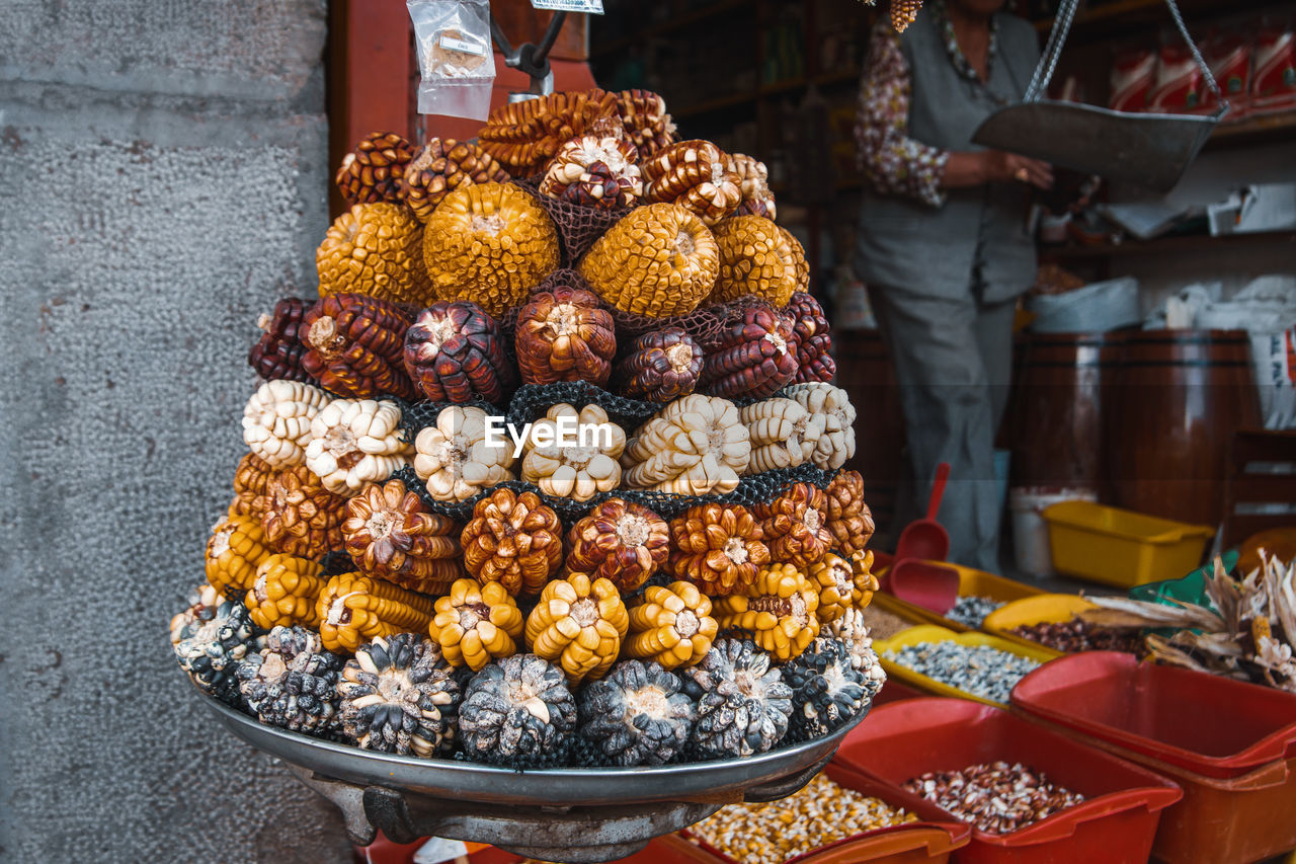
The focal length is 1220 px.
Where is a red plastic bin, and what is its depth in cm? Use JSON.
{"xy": [1033, 748], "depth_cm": 119.9}
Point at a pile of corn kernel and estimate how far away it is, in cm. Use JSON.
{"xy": [795, 823], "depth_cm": 110.1}
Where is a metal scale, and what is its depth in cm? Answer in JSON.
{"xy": [531, 798], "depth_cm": 72.7}
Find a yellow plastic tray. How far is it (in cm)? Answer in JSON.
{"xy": [950, 637], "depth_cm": 152.4}
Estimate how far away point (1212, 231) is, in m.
2.28
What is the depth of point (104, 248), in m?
1.11
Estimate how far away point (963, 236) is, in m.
1.93
